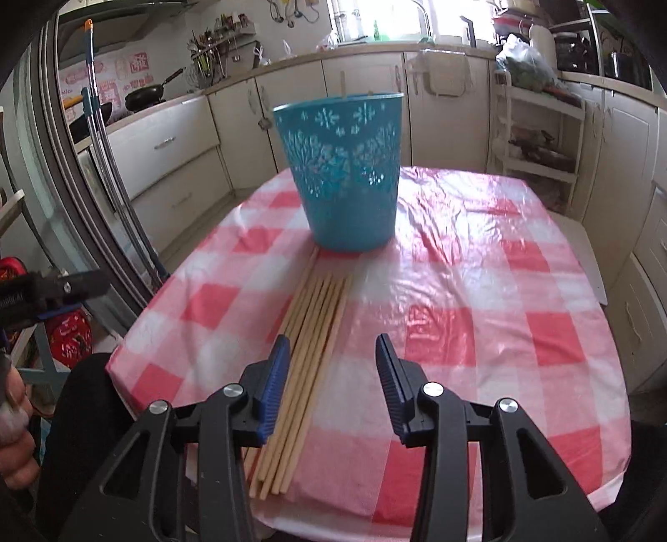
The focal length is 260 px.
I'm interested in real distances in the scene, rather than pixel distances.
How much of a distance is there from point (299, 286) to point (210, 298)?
0.099m

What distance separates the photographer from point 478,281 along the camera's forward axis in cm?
21.5

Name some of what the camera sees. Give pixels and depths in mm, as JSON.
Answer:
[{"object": "teal perforated basket", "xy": [348, 175], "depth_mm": 209}, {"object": "small table", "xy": [480, 292], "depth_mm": 206}]

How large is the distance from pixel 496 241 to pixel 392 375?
24.8 centimetres

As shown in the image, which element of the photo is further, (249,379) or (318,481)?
(318,481)

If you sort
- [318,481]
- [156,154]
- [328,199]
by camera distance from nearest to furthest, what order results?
[318,481] < [328,199] < [156,154]

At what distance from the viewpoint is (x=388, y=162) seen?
0.697ft

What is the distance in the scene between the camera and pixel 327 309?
219 millimetres

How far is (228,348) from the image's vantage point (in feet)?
0.658

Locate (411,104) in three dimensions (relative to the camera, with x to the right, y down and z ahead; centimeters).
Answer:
(33.7, -75.6, 88.6)

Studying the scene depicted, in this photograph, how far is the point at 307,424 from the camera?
0.143 metres

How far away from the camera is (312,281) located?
9.80 inches

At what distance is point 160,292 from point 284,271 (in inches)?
6.61

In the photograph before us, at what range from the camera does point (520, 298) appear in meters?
0.189

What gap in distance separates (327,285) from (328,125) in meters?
0.143

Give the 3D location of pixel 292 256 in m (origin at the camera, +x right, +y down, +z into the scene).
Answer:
(-0.046, -0.026, 0.286)

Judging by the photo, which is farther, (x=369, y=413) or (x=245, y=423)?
(x=369, y=413)

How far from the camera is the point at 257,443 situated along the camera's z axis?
0.216 feet
